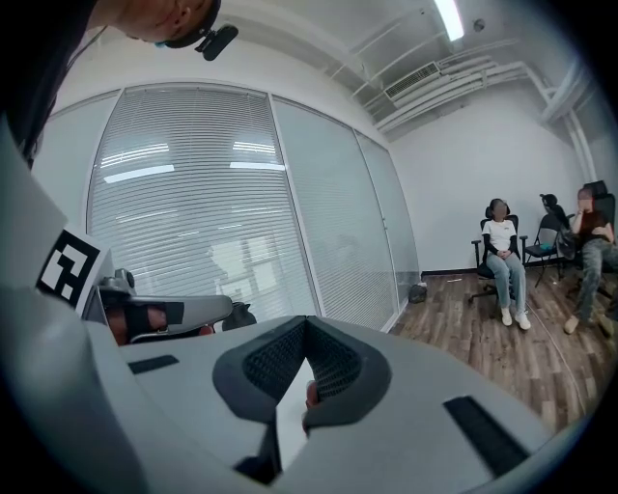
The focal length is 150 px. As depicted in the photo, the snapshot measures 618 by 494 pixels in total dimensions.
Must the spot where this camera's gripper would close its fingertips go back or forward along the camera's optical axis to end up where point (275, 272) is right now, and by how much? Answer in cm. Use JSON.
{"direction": "forward", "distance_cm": 63.7}

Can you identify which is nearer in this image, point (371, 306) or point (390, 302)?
point (371, 306)

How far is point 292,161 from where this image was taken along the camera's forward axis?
0.876 metres

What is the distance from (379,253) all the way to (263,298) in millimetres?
1118

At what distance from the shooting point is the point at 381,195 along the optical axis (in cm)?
152.2

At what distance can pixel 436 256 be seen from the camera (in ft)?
6.114

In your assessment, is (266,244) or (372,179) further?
(372,179)

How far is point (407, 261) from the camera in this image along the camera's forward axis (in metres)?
1.740

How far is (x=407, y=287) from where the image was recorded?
165.2cm

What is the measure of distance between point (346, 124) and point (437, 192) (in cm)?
163.6

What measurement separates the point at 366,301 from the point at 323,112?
71.59 inches

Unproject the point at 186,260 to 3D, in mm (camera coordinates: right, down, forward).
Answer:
(-523, 61, 517)

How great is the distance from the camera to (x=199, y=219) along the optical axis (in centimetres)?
56.2

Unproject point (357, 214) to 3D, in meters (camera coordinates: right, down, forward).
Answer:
(0.411, -0.264, 1.186)

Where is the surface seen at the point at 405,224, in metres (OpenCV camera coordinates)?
(1.357, -0.306, 1.841)

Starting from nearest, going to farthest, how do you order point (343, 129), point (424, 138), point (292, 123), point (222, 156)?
point (222, 156), point (292, 123), point (343, 129), point (424, 138)

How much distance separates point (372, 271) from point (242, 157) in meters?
1.272

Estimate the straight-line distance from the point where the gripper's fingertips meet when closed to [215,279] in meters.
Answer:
0.631

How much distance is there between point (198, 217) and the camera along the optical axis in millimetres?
561

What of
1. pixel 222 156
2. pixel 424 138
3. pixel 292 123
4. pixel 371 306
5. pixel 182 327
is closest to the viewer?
pixel 182 327

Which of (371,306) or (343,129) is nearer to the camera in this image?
(371,306)

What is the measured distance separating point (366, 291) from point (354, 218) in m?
0.614

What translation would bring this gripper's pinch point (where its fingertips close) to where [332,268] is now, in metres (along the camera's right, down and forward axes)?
(0.162, 0.097, 0.840)

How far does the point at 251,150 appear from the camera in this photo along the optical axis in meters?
0.732

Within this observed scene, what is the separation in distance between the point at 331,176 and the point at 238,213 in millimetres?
766

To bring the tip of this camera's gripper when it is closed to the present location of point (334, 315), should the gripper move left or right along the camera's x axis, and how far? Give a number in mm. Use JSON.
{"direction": "right", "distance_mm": 175}

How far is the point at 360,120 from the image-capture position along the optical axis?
1.609 metres
